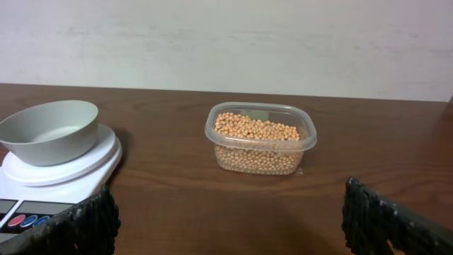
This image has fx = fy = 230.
> In the camera image, which side of the blue MODE button at pixel x=30, y=219, left or right, is the one nearer the gripper?
right
> For 'the gripper does not have the blue MODE button at pixel x=30, y=219 on its ___ side' to be inaccurate in the camera view, which word goes in the blank, left or right?
left
